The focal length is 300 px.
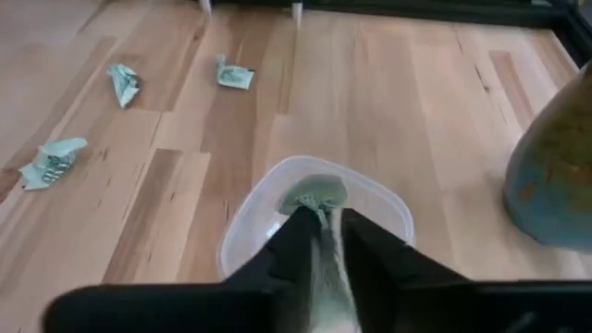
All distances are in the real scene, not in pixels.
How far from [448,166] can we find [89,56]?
347 mm

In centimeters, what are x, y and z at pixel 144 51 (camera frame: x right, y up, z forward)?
(-15.8, 11.7, 30.1)

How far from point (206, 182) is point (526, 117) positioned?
0.949 ft

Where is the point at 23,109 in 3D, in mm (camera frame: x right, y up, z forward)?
(-233, 48, 250)

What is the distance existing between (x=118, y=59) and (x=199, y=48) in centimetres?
7.7

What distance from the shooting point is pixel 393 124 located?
26.3cm

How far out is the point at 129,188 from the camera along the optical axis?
21.6 centimetres

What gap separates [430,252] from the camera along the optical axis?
0.20 m

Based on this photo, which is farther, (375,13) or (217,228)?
(375,13)

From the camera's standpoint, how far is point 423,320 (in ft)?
0.16

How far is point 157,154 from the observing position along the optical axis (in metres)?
0.23

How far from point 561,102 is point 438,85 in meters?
0.14

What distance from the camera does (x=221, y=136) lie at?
0.25 meters

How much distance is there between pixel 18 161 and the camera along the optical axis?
0.22 m

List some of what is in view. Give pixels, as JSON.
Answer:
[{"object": "crumpled packet", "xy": [317, 196]}]

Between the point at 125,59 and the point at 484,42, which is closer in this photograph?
the point at 125,59

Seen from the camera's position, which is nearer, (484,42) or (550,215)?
(550,215)

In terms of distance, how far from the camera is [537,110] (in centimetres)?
28.2
